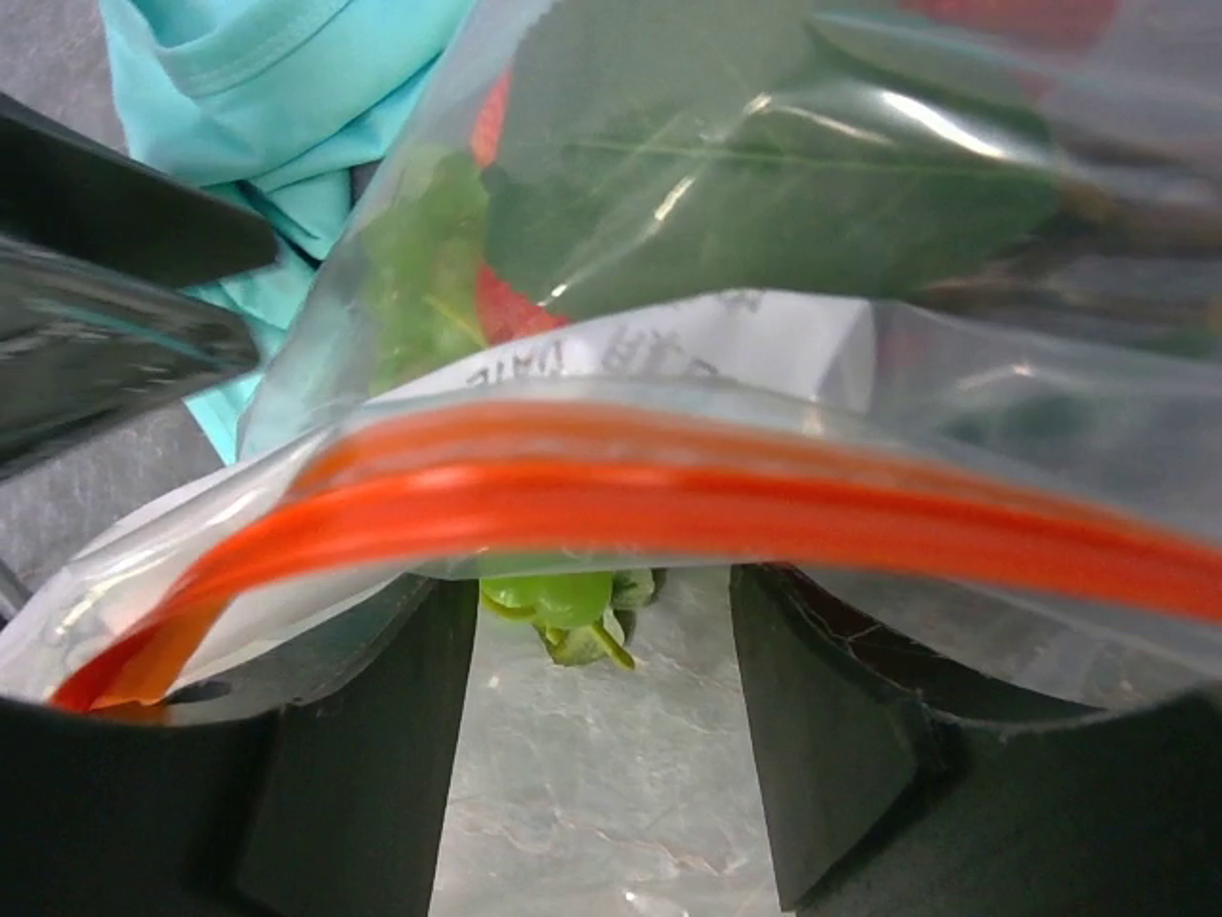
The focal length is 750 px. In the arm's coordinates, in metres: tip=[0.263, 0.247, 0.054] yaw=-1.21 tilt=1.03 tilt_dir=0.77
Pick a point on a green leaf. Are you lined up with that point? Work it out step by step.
Green leaf: at (697, 148)
Where the gripper would land if lowered straight down: (697, 530)
Offset right in the image ≈ 0.008 m
Offset up in the image ≈ 0.088 m
Image right, in the arm's axes = (cos(yaw), sin(yaw)) = (cos(-1.21), sin(-1.21)) = (0.353, -0.936)
Image up, in the arm's axes = (-sin(yaw), cos(yaw)) = (0.936, 0.353)
Move = offset right * image right + offset up * image up = 0.008 * (0.353, -0.936) + 0.088 * (0.936, 0.353) = (0.085, 0.024) m
Goal = tip + move = (0.263, 0.247) + (0.085, 0.024) = (0.348, 0.271) m
Distance to move = sqrt(0.085^2 + 0.024^2) = 0.088 m
Lined up (within 0.02 m)? 0.088 >= 0.02, so no
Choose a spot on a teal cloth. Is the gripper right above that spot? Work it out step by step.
Teal cloth: at (252, 100)
Where the gripper would land if lowered straight down: (697, 530)
Offset right in the image ≈ -0.131 m
Offset up in the image ≈ 0.129 m
Image right, in the arm's axes = (cos(yaw), sin(yaw)) = (cos(-1.21), sin(-1.21)) = (0.353, -0.936)
Image up, in the arm's axes = (-sin(yaw), cos(yaw)) = (0.936, 0.353)
Move = offset right * image right + offset up * image up = -0.131 * (0.353, -0.936) + 0.129 * (0.936, 0.353) = (0.075, 0.168) m
Goal = tip + move = (0.263, 0.247) + (0.075, 0.168) = (0.338, 0.415) m
Distance to move = sqrt(0.075^2 + 0.168^2) = 0.184 m
Lined up (within 0.02 m)? 0.184 >= 0.02, so no
